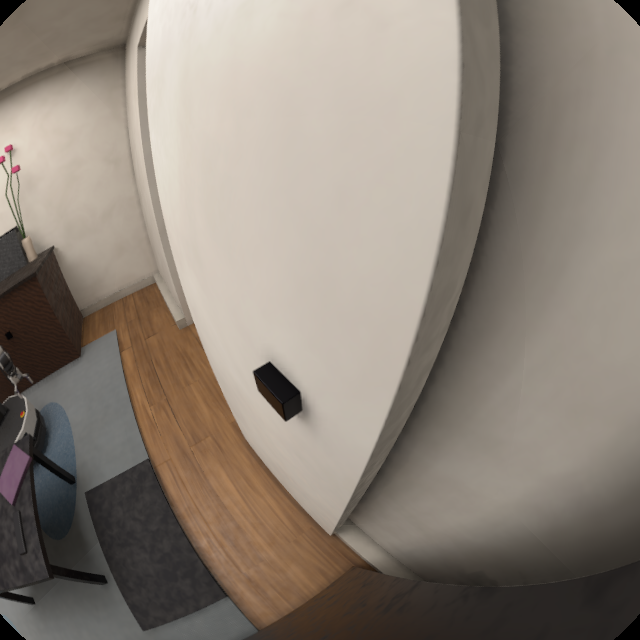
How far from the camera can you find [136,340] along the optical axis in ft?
5.859

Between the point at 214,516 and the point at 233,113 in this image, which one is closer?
the point at 233,113

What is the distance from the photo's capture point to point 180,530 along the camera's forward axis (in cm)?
77.7

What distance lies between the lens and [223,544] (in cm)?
78.4

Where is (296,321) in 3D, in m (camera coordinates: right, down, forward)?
(-0.019, 0.001, 0.209)

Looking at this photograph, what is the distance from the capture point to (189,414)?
1316 millimetres

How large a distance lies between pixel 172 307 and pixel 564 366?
2.349m

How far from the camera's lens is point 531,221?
0.405 feet

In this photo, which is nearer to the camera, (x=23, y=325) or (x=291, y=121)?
(x=291, y=121)

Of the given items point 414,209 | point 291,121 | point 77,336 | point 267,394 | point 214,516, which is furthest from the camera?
point 77,336

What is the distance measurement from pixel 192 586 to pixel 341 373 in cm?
124.6

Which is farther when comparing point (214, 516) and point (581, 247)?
point (214, 516)

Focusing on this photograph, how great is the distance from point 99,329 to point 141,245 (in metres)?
0.970

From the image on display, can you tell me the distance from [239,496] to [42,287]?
198.9 centimetres

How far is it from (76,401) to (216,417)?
1.168m

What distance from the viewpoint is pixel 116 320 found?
1.990 m

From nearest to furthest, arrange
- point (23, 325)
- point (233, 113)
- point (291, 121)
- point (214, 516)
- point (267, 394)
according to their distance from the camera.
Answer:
1. point (291, 121)
2. point (233, 113)
3. point (267, 394)
4. point (214, 516)
5. point (23, 325)

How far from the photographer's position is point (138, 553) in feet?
2.066

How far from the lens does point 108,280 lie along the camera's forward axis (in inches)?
83.32

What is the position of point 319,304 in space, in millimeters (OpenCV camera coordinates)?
(0, -10, 173)

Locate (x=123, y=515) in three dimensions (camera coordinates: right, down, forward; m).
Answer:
(-0.953, 0.949, 0.757)

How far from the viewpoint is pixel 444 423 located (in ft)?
0.861

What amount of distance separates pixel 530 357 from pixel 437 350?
3.26 inches
